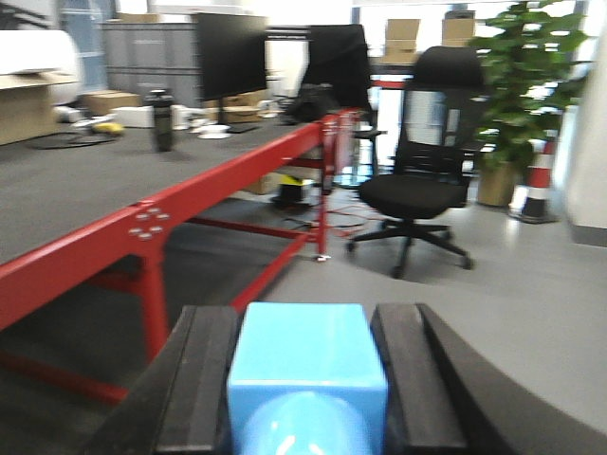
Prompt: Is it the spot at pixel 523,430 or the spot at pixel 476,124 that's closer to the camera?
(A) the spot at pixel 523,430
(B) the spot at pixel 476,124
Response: A

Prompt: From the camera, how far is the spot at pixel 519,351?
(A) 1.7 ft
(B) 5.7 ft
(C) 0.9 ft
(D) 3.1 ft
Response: B

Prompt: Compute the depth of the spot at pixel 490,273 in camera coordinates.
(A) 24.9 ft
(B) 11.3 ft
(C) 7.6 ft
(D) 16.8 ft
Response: C

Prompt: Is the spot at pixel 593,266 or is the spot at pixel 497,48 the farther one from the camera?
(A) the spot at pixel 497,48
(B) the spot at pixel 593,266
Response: A

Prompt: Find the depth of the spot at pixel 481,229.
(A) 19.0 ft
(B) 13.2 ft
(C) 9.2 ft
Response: C

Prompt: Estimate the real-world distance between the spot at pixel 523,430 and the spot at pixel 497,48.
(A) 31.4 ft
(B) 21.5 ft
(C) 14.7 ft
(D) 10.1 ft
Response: D

